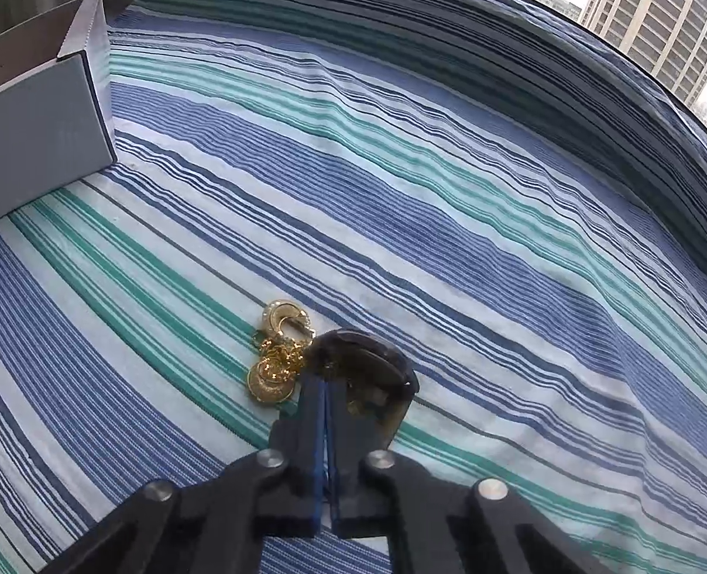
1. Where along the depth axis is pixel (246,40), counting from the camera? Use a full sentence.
The distance from the camera to pixel (246,40) is 14.2 inches.
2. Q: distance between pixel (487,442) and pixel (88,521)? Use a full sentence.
Between pixel (487,442) and pixel (88,521), the distance is 8.1 inches.
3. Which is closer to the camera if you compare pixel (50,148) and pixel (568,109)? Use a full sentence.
Between pixel (50,148) and pixel (568,109), the one closer to the camera is pixel (50,148).
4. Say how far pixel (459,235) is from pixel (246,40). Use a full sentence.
In the real scene, pixel (459,235) and pixel (246,40) are separated by 14.4 inches, point to point.
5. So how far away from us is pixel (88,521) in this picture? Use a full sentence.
The z-distance from the camera to pixel (88,521) is 4.3 inches.
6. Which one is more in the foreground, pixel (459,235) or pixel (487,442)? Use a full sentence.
When pixel (459,235) and pixel (487,442) are compared by distance to the camera, the closer is pixel (487,442).
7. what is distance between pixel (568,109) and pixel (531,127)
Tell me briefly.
Straight-line distance, pixel (568,109) to pixel (531,127): 2.1 inches.
